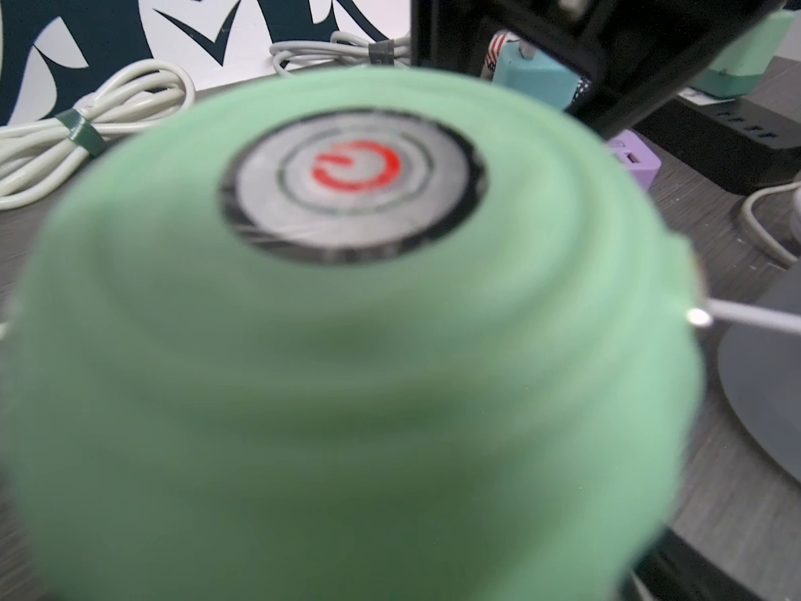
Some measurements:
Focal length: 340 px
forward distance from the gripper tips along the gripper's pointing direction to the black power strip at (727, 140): 0.180 m
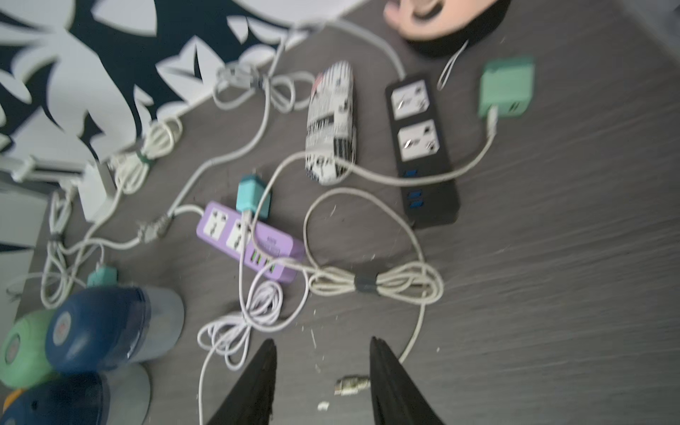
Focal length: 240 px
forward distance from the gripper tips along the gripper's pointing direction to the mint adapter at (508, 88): 0.195 m
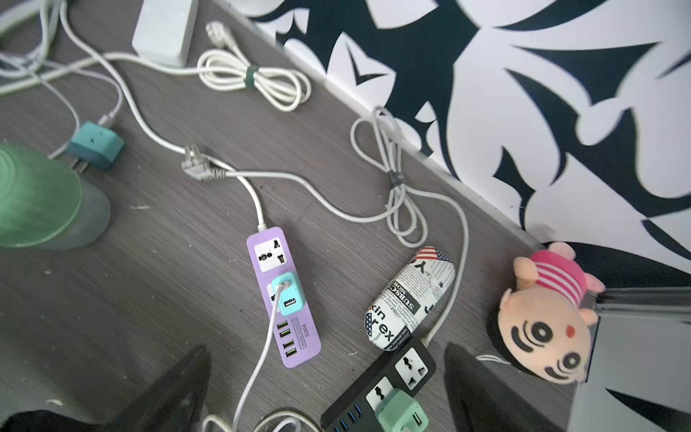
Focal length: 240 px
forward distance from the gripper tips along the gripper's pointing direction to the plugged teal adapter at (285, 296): 0.134 m
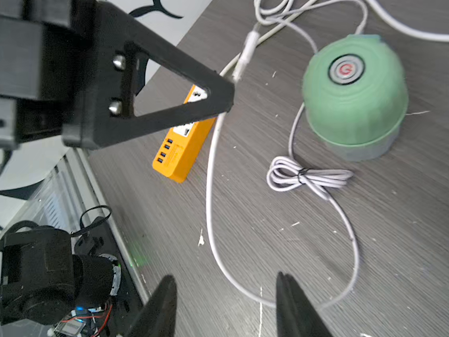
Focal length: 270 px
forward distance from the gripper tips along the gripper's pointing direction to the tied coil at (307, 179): 0.182 m
